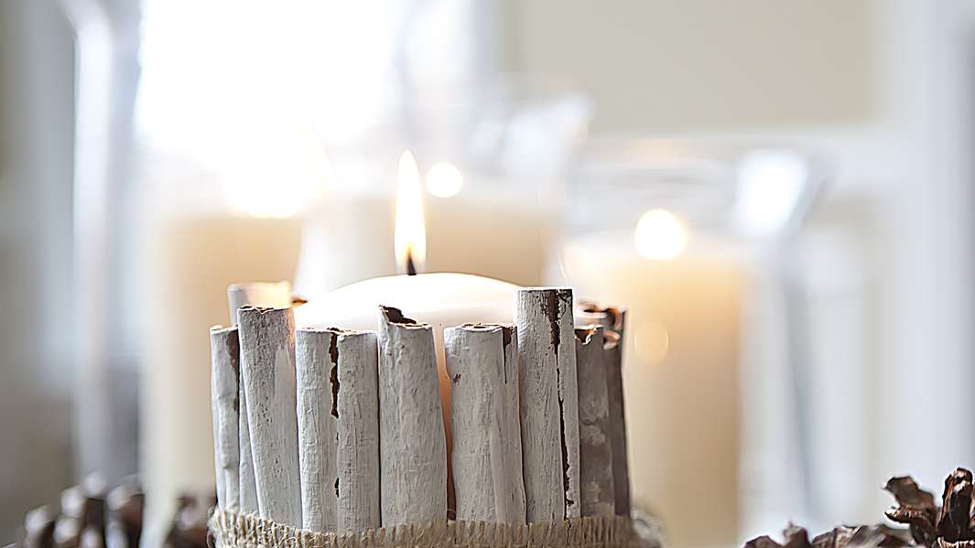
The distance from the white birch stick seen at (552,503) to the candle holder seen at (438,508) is 1 inch.
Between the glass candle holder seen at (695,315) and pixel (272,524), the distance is 14 inches.
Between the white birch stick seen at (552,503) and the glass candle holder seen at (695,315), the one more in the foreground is the white birch stick.
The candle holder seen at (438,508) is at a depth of 17 inches.
